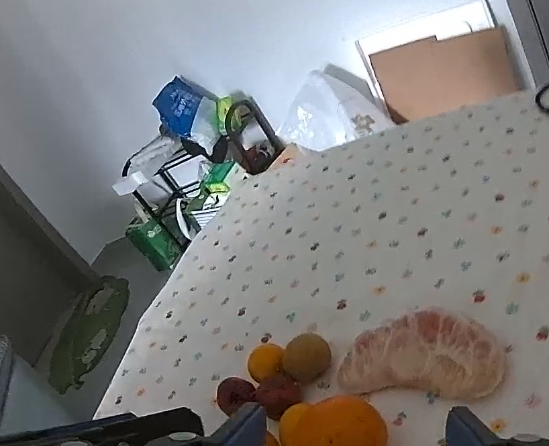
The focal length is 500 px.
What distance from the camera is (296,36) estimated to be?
169.7 centimetres

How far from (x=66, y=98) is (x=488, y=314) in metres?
2.354

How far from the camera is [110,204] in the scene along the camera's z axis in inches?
102.32

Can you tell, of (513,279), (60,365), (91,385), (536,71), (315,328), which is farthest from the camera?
(60,365)

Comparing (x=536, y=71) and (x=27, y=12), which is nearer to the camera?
(x=536, y=71)

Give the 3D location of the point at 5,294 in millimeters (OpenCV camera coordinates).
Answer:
(-1456, 321, 2391)

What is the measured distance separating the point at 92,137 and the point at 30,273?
833 millimetres

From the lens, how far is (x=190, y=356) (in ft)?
1.180

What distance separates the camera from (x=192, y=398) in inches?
12.60

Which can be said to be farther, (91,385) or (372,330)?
(91,385)

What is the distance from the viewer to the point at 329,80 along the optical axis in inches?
62.57

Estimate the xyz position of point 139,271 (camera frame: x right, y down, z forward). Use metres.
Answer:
(-0.684, 0.227, 2.471)

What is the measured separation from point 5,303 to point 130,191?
1.055m

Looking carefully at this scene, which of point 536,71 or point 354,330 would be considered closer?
point 354,330

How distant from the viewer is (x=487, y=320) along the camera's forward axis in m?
0.236

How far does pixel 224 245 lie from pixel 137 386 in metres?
0.156

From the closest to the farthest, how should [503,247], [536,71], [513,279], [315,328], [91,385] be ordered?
[513,279], [503,247], [315,328], [536,71], [91,385]

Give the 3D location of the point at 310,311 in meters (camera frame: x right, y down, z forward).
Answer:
(0.023, 0.057, 0.321)

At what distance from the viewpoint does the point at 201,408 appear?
1.009 ft

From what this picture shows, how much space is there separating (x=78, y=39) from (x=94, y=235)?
120.5 cm

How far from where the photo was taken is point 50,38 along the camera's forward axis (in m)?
2.012

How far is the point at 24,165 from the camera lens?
260.3 cm

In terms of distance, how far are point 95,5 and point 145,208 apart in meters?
0.920
